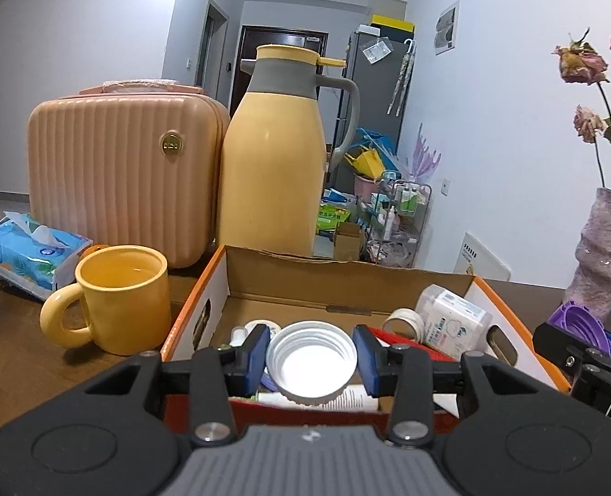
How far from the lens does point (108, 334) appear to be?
0.890 feet

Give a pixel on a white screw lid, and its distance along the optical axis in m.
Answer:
(312, 367), 0.138 m

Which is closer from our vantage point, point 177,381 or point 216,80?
point 177,381

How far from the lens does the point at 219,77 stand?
11.986 feet

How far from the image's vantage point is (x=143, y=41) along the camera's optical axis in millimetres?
2068

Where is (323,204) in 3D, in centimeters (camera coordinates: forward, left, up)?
(279.5, -15.1, 35.7)

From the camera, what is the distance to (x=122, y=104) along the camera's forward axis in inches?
13.63

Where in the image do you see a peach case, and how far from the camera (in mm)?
(124,179), 382 mm

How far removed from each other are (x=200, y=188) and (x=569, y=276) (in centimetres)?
97.4

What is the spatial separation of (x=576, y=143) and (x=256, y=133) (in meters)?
0.967

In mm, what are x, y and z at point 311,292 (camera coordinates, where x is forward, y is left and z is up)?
(412, -7, -55)

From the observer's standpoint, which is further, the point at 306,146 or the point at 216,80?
the point at 216,80

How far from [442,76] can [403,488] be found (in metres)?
2.344

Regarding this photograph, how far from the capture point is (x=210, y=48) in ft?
11.135

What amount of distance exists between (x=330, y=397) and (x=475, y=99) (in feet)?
5.760

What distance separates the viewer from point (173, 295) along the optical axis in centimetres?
39.9

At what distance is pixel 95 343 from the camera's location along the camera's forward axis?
0.935 feet

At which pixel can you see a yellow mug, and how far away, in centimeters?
[122, 299], 26.1 centimeters

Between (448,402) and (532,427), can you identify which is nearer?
(532,427)

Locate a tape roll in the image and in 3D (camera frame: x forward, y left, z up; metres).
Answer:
(404, 317), at (0.342, -0.105, -0.073)

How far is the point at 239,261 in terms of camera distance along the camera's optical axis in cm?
39.6

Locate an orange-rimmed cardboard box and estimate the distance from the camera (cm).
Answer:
(219, 283), 36.4 cm

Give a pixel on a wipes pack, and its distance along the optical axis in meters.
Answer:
[455,317], 0.330 meters
